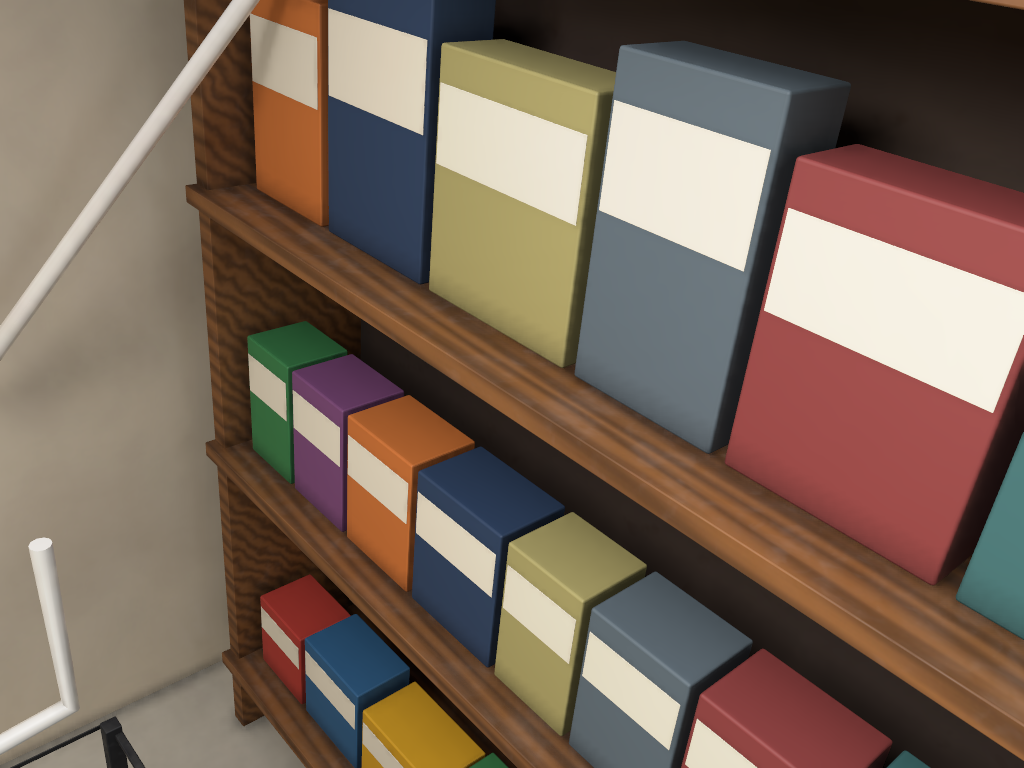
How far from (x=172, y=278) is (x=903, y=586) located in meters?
1.435

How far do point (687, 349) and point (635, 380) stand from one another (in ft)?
0.283

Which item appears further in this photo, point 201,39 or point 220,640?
point 220,640

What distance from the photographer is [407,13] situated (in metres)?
1.165

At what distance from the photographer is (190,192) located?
5.118 feet

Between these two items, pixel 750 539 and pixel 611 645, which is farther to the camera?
pixel 611 645

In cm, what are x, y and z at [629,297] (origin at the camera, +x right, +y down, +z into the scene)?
(12.4, -9.1, 101.4)

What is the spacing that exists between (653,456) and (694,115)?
336 mm

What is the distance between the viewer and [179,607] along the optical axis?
216.7cm

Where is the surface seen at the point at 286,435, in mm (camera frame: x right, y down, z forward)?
(-393, 90, 1675)

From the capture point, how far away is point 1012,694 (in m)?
0.734

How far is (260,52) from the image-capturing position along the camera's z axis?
1.448 m

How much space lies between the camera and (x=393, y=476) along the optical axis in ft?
4.686

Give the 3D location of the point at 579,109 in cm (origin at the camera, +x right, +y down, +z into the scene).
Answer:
(7.0, -28.5, 99.6)

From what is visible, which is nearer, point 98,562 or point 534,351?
point 534,351

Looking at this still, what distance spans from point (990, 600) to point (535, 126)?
0.643 m

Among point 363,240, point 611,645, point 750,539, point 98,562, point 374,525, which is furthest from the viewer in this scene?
point 98,562

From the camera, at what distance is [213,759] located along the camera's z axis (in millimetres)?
2083

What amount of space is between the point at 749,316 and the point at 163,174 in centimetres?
120.2

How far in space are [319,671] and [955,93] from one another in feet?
4.826

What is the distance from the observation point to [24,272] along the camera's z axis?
63.99 inches

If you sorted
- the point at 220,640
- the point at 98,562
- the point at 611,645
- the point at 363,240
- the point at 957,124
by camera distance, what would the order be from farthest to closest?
the point at 220,640 > the point at 98,562 > the point at 363,240 > the point at 611,645 > the point at 957,124

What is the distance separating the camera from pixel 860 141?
1019 millimetres
